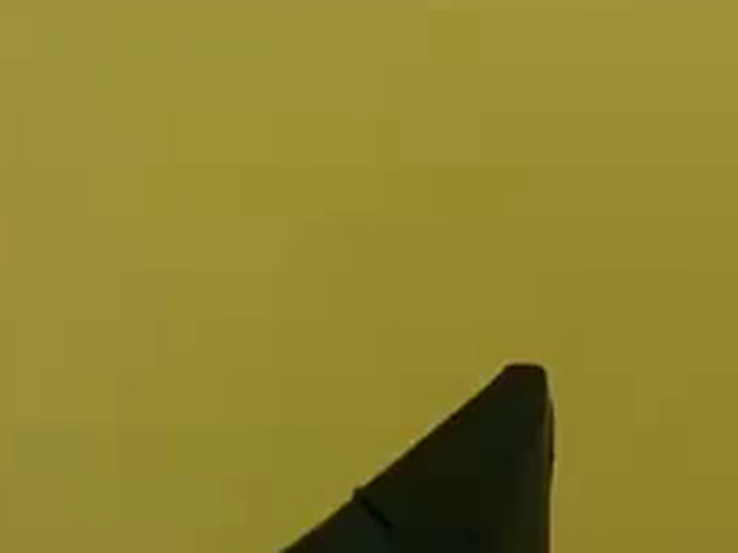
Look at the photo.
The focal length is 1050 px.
Q: How far is the spot at pixel x=409, y=373 from me, looking through this camera?
A: Roughly 6.1 in.
Q: Give me the range from the camera to the spot at pixel x=89, y=147.
A: Its depth is about 6.5 in.
Q: The spot at pixel x=111, y=234 to the spot at pixel x=224, y=318, how far?
A: Best guess: 0.8 in.
Q: From where the camera sits, does the spot at pixel x=477, y=470 lie nearer than the spot at pixel x=224, y=318? True or false?
A: True
Q: What is the depth value of the spot at pixel x=111, y=234?
A: The spot at pixel x=111, y=234 sits about 6.4 in away.
Q: I'd like the distance from the camera to the spot at pixel x=279, y=328.
A: Roughly 6.2 in from the viewpoint.
